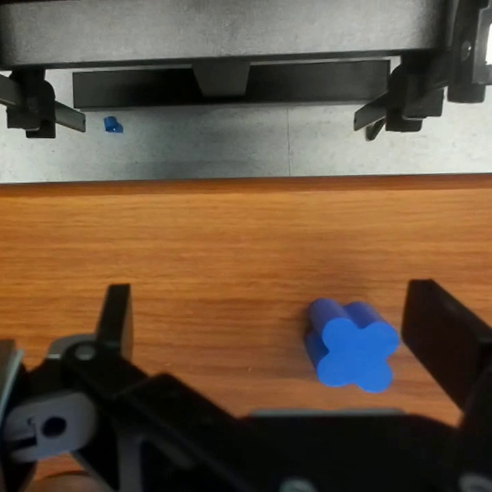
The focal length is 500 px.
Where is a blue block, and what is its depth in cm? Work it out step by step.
Position in the image: (352, 340)
Opposite edges: (305, 339), (395, 351)
Size in pixels = √((395 - 305)² + (351 - 339)²) = 91 px
Physical size ≈ 4.9 cm
Depth = focal length · physical size / size in pixels = 500 · 4.9 / 91 = 26.9 cm
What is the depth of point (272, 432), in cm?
8.7
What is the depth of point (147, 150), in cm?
105.0
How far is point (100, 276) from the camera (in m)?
0.299
